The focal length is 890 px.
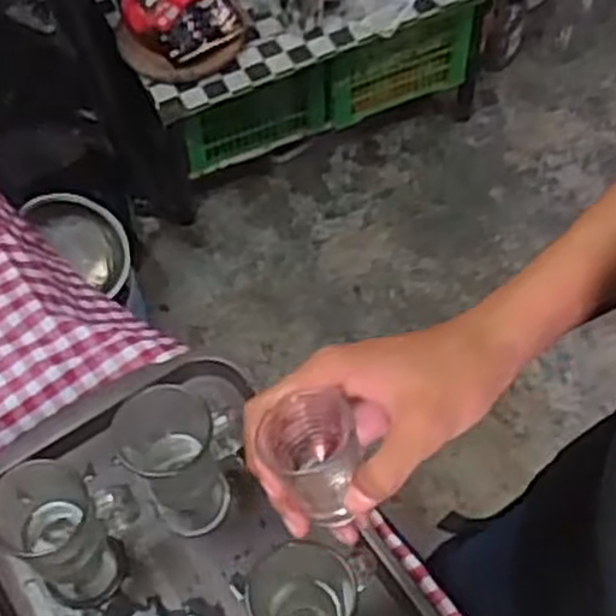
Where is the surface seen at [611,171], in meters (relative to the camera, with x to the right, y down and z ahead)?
(0.636, -0.281, 1.974)

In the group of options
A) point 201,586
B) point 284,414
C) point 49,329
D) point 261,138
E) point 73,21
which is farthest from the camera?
point 261,138

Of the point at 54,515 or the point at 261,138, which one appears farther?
the point at 261,138

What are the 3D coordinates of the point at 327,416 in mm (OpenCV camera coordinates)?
(10, 54, 438)

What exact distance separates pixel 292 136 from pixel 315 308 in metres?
0.358

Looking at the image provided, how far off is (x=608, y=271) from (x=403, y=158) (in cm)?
161.1

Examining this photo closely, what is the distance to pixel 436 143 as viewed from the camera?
6.746 feet

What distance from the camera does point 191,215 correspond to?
75.84 inches

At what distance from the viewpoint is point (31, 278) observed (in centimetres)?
87.1

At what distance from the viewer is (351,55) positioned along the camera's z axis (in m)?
1.692

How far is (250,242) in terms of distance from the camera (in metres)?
1.888

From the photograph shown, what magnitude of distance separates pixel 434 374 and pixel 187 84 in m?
1.194

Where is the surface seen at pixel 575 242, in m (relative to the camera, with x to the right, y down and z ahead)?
(0.129, -0.031, 0.448)

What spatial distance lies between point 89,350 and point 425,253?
3.738 feet

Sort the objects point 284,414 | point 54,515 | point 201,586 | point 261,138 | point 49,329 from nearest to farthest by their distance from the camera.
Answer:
point 284,414 → point 54,515 → point 201,586 → point 49,329 → point 261,138

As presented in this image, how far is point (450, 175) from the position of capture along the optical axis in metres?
1.978

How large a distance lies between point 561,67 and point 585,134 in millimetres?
193

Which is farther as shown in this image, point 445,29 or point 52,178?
point 445,29

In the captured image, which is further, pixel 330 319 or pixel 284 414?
pixel 330 319

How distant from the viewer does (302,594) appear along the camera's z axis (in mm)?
652

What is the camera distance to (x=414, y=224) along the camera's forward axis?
6.251 feet

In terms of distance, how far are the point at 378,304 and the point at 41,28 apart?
2.689ft

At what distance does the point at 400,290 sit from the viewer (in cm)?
180.9
